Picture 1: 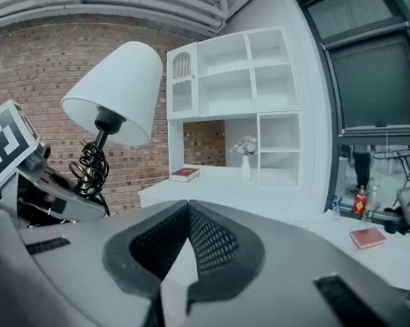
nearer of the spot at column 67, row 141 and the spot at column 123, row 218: The spot at column 123, row 218.
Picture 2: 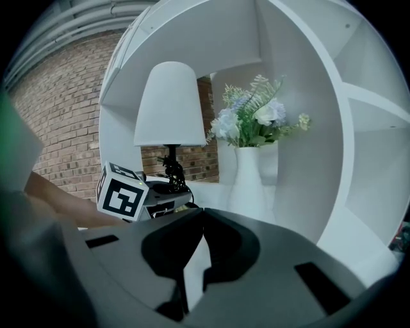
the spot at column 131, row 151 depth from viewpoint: 48cm.
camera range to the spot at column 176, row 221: 7cm.
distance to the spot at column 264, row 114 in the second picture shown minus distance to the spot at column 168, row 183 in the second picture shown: -13cm.
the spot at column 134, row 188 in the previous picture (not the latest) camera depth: 119cm.
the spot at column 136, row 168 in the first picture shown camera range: 118cm.
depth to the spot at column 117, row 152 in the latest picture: 40cm.
